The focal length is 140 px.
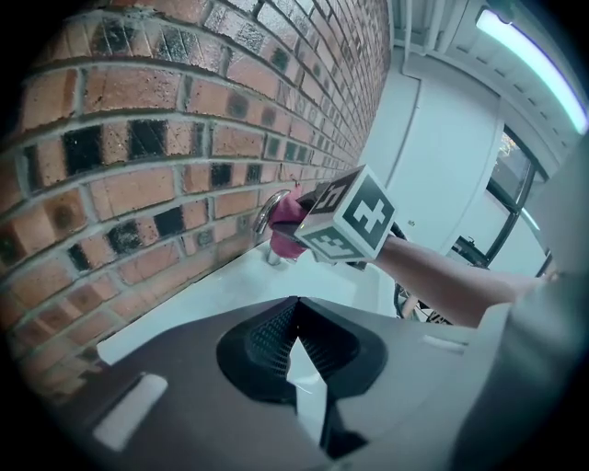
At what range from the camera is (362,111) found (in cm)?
64.9

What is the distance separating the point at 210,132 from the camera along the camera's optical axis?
15.5cm

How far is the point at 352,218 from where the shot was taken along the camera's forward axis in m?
0.105

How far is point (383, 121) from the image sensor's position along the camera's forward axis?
1.013 metres

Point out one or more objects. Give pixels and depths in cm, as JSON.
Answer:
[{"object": "faucet", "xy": [268, 218], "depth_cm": 24.8}]

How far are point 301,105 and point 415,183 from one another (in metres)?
1.448

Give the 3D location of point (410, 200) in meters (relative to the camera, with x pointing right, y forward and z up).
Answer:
(1.176, 1.165, 0.347)

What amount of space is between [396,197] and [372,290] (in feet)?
3.837

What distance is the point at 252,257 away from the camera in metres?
0.407

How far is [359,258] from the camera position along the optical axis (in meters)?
0.126

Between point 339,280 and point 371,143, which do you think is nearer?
point 339,280

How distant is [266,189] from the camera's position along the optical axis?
34.0 centimetres

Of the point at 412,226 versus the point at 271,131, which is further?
the point at 412,226

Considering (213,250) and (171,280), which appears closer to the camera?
(171,280)

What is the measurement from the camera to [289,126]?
28.2 cm

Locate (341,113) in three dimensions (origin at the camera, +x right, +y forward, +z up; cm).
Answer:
(19.1, 45.6, 50.3)

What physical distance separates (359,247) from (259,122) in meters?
0.271

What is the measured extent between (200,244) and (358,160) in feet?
4.945
